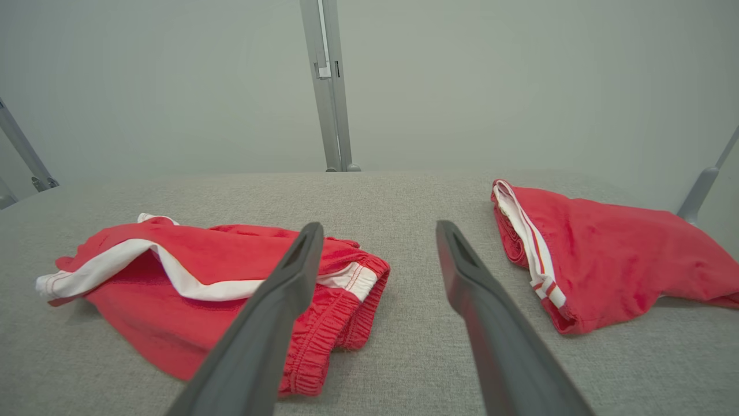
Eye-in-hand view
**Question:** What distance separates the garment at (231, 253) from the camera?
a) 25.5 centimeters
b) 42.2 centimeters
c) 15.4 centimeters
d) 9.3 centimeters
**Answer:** a

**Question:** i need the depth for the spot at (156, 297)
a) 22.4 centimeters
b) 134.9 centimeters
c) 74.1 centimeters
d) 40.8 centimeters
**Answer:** a

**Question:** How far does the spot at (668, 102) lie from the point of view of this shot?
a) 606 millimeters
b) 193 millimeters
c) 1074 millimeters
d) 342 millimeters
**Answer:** a

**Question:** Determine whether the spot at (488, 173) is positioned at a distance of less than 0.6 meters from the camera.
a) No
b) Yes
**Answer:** b

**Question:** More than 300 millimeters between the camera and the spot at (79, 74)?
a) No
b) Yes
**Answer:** b

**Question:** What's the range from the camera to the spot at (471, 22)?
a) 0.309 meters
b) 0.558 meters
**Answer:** b

